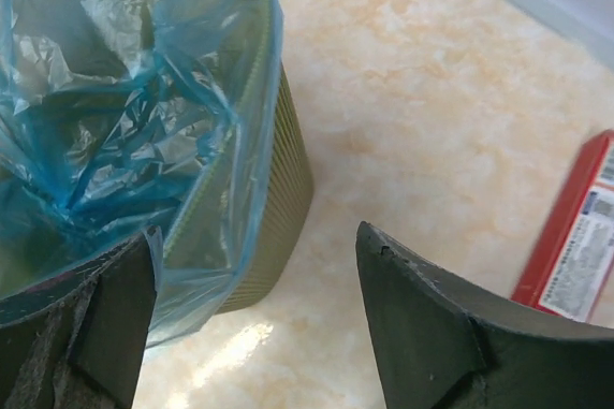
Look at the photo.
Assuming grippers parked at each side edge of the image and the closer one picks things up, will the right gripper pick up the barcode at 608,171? yes
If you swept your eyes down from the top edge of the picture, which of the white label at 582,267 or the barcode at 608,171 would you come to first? the barcode
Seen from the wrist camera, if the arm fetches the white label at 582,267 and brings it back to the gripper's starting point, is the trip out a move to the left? no
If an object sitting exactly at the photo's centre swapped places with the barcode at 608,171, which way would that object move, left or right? right
